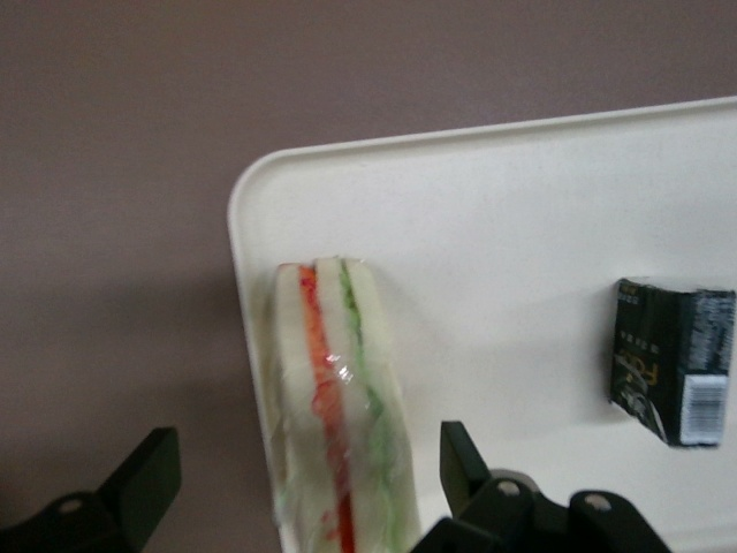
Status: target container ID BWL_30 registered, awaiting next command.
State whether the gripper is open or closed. Open
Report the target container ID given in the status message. BWL_30
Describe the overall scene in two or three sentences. A white tray with rounded corners rests on a plain brownish surface. On it are a wrapped sandwich with red and green filling layers and a small dark box with a barcode label. Black gripper fingers are visible along the bottom edge.
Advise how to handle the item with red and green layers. Grip gently to avoid squashing it.
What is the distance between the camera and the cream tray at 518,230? 248 millimetres.
